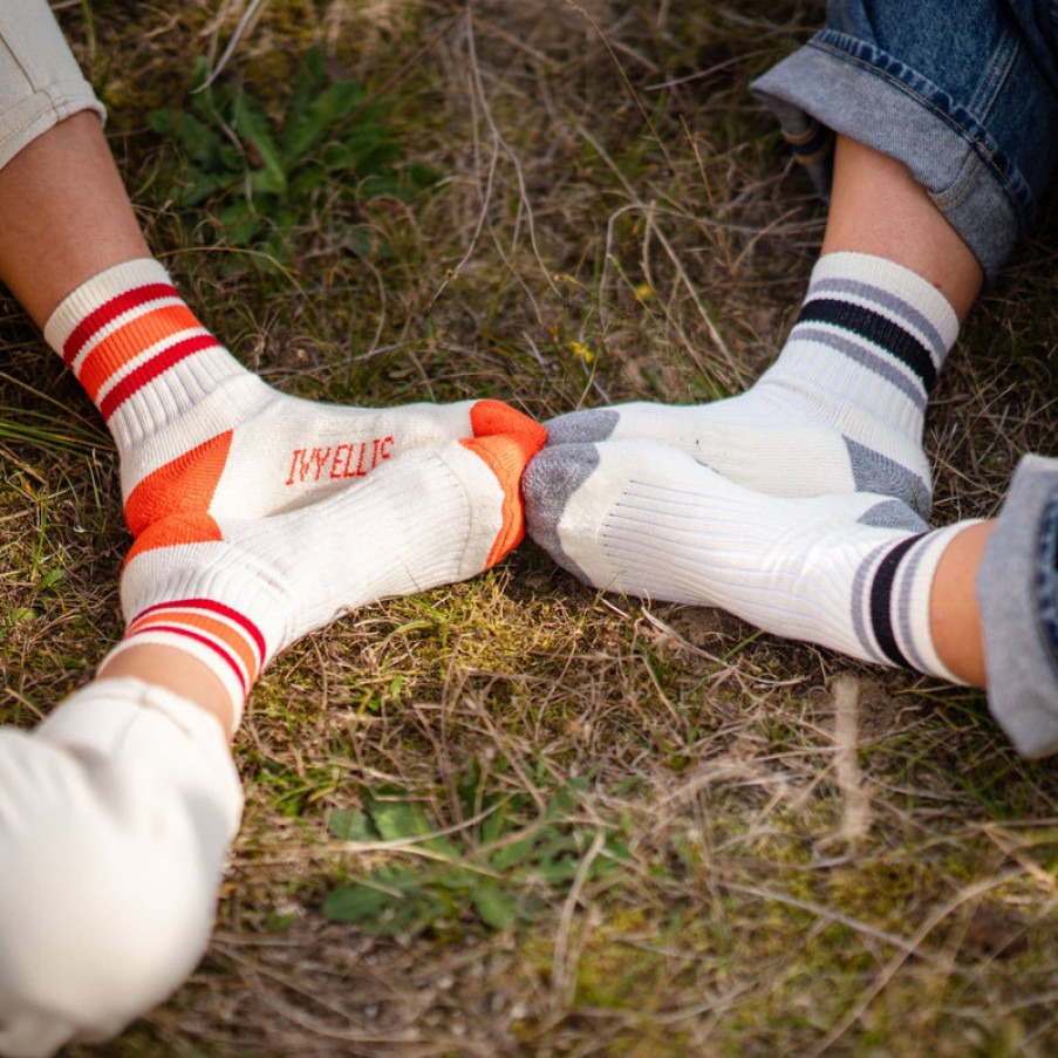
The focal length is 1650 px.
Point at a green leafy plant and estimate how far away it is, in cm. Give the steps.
Pixel: (476, 874)
Endpoints: (328, 895), (621, 837)
Size in the image = √((621 - 328)² + (895 - 837)²) = 299 px
True size ≈ 15.5 cm
Distance = focal length × true size / size in the image = 1650 × 15.5 / 299 = 85.5 cm
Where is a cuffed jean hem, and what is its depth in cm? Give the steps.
Pixel: (900, 134)
Endpoints: (785, 59), (1029, 223)
Size in the image = √((1029 - 785)² + (223 - 59)²) = 294 px
True size ≈ 17.9 cm
Distance = focal length × true size / size in the image = 1650 × 17.9 / 294 = 100.5 cm
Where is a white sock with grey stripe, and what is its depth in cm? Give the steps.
Pixel: (739, 546)
Endpoints: (521, 486), (926, 599)
Size in the image = √((926 - 521)² + (599 - 486)²) = 420 px
True size ≈ 23.5 cm
Distance = focal length × true size / size in the image = 1650 × 23.5 / 420 = 92.3 cm
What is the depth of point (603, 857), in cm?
86.0
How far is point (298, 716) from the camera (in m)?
0.927
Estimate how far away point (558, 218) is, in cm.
116.2
